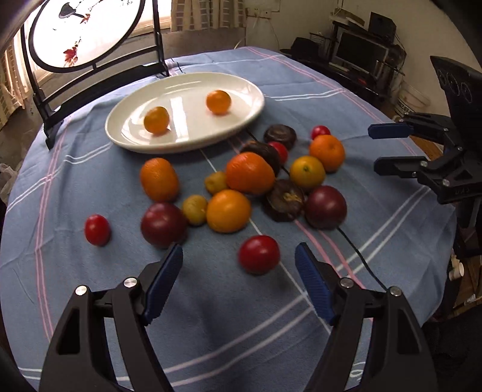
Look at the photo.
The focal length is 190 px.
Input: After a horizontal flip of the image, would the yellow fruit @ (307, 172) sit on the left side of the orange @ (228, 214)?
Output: yes
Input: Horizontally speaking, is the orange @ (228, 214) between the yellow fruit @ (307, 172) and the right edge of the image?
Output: no
